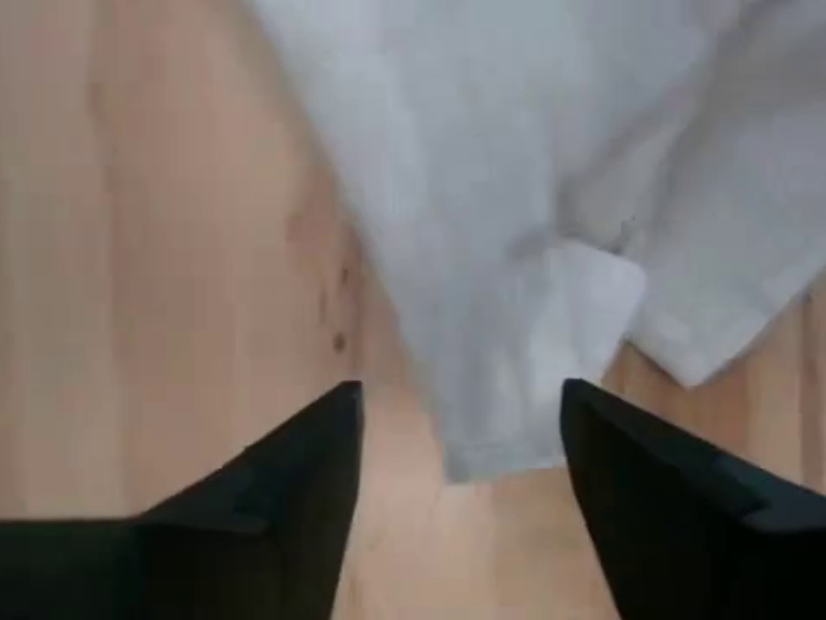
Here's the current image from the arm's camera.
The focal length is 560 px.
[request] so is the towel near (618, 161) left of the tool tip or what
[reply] No
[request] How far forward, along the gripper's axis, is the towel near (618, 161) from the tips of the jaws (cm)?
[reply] 7.2 centimeters ahead.
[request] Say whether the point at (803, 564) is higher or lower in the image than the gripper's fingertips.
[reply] In the image, the point at (803, 564) appears lower than the gripper's fingertips.
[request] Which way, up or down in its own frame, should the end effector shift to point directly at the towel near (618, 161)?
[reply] The gripper should go up.
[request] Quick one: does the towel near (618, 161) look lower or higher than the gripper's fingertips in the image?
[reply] In the image, the towel near (618, 161) appears higher than the gripper's fingertips.
